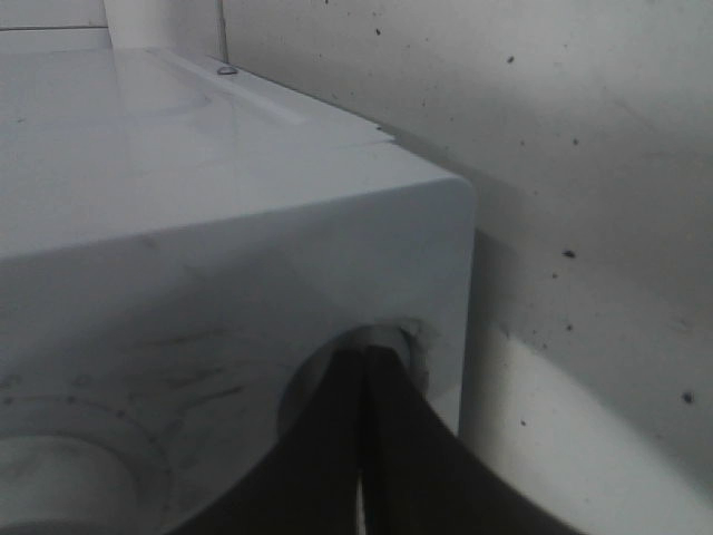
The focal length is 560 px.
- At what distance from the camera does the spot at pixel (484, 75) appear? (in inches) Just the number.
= 5
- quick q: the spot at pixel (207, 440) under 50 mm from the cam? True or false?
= false
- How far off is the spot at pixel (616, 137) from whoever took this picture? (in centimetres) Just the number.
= 10
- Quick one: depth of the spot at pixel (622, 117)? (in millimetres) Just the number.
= 100
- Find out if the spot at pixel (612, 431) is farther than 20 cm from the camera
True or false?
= false
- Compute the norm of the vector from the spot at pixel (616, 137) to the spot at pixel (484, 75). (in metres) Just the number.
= 0.04
